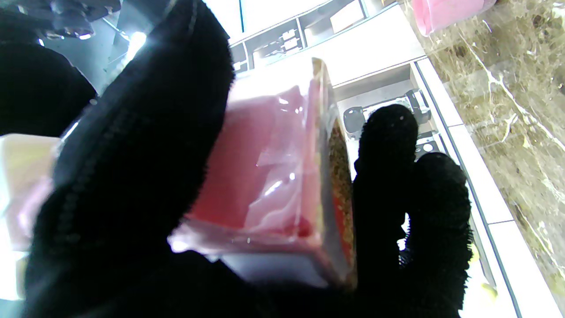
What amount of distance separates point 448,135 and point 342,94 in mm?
342

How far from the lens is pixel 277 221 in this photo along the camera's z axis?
2.71 inches

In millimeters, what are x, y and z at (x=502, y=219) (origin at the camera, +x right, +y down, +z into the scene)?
(457, 119, 502)

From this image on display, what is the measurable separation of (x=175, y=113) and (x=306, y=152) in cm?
3.9

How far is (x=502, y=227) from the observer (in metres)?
0.497

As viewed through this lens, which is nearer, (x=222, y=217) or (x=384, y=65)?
(x=222, y=217)

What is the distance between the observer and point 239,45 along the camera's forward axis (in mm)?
1051

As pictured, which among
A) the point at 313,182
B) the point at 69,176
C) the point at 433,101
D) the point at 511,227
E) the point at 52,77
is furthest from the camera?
the point at 433,101

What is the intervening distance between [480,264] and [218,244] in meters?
0.620

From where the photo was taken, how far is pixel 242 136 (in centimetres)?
8.7

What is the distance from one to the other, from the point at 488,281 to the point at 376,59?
662 mm

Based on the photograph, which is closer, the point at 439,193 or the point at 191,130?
the point at 191,130

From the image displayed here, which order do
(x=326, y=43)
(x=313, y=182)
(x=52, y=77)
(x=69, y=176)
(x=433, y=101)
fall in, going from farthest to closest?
(x=326, y=43)
(x=433, y=101)
(x=52, y=77)
(x=313, y=182)
(x=69, y=176)

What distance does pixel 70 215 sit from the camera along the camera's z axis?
0.153 feet

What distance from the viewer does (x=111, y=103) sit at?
5.3cm

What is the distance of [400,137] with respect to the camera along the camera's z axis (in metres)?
0.097

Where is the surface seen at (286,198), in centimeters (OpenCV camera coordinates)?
(0.0, 1.1, 7.2)

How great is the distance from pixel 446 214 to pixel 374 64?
31.57 inches

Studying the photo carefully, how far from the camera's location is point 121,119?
5.2 centimetres

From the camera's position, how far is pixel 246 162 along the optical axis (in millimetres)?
82

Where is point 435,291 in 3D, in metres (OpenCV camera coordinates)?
(0.054, 0.047, 0.087)

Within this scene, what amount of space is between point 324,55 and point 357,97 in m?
0.229
